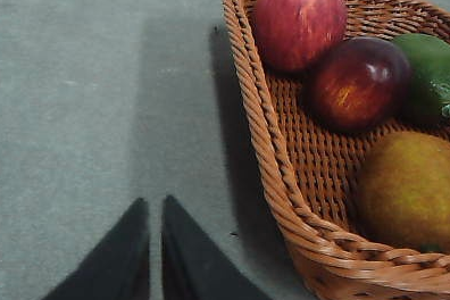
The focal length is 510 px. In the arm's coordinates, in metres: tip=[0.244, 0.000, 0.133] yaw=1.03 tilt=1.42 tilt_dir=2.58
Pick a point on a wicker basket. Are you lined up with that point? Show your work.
Wicker basket: pixel (284, 191)
Spot straight below the gripper: below the image
Error right in the image ≈ 0.059 m
Error up in the image ≈ 0.074 m
Image right, in the arm's axes = (cos(yaw), sin(yaw)) = (cos(1.03), sin(1.03)) = (0.515, 0.857)
Image up, in the arm's axes = (-sin(yaw), cos(yaw)) = (-0.857, 0.515)
Move = error right * image right + error up * image up = 0.059 * (0.515, 0.857) + 0.074 * (-0.857, 0.515) = (-0.033, 0.089) m
New position = tip + move = (0.244, 0.000) + (-0.033, 0.089) = (0.211, 0.089) m
Length of the move = sqrt((-0.033)^2 + 0.089^2) = 0.095 m
Lined up (within 0.02 m)? 0.095 >= 0.02, so no
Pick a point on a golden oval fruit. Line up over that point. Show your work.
Golden oval fruit: pixel (421, 193)
Spot straight below the gripper: below the image
Error right in the image ≈ 0.140 m
Error up in the image ≈ 0.104 m
Image right, in the arm's axes = (cos(yaw), sin(yaw)) = (cos(1.03), sin(1.03)) = (0.515, 0.857)
Image up, in the arm's axes = (-sin(yaw), cos(yaw)) = (-0.857, 0.515)
Move = error right * image right + error up * image up = 0.140 * (0.515, 0.857) + 0.104 * (-0.857, 0.515) = (-0.017, 0.174) m
New position = tip + move = (0.244, 0.000) + (-0.017, 0.174) = (0.227, 0.174) m
Length of the move = sqrt((-0.017)^2 + 0.174^2) = 0.175 m
Already lined up (within 0.02 m)? 0.175 >= 0.02, so no
